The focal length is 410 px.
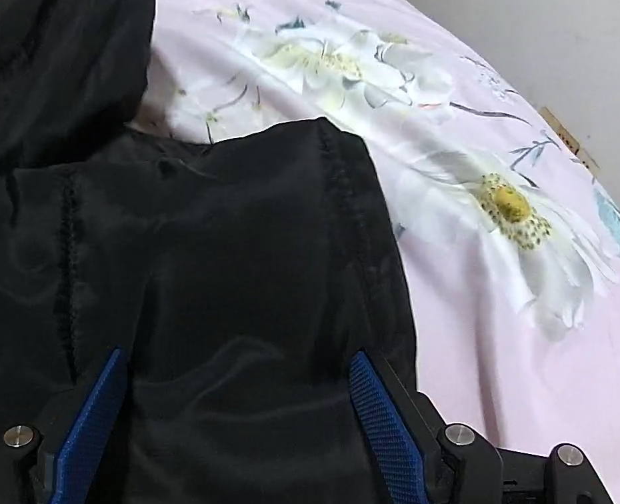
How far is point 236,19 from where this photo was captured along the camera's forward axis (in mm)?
401

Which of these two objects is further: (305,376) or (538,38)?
(538,38)

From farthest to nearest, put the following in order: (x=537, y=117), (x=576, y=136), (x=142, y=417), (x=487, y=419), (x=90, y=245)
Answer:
(x=576, y=136), (x=537, y=117), (x=487, y=419), (x=90, y=245), (x=142, y=417)

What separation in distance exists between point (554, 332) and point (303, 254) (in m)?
0.16

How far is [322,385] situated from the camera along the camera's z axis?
116 millimetres

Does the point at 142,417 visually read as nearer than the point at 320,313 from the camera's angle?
Yes

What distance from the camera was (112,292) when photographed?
11.5 centimetres

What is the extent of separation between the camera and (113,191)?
0.13 metres

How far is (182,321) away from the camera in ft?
0.38

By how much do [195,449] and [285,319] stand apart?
4.5 cm

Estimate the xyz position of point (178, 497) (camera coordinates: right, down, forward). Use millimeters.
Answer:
(-31, 63, 88)

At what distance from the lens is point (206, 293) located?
118 mm

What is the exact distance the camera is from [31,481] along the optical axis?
54 mm

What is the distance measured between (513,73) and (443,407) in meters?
1.30

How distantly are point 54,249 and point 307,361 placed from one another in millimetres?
91

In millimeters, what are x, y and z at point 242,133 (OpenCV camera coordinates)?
(-45, -82, 273)

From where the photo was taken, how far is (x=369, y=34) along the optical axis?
14.68 inches

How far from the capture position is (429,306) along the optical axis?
0.21 metres

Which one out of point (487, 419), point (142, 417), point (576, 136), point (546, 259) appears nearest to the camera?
point (142, 417)

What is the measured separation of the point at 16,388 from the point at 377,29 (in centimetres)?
43.6

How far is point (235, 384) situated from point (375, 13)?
1.546ft

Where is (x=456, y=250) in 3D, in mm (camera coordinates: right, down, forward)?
(83, -1, 220)

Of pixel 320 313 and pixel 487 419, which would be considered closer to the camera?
pixel 320 313
